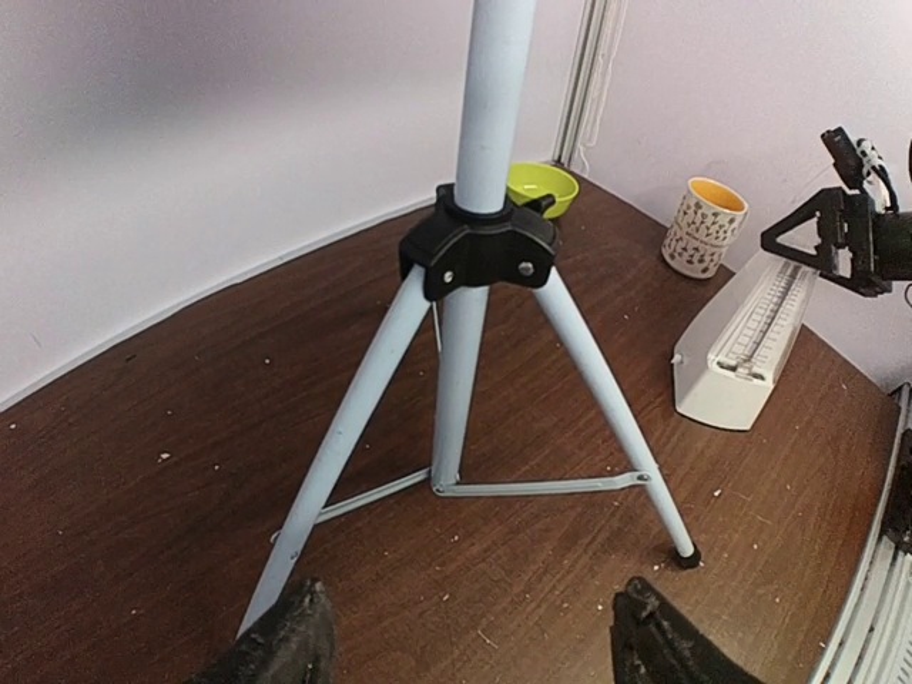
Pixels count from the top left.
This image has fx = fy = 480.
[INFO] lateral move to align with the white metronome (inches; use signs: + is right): +9.7
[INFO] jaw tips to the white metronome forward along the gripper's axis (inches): 12.4
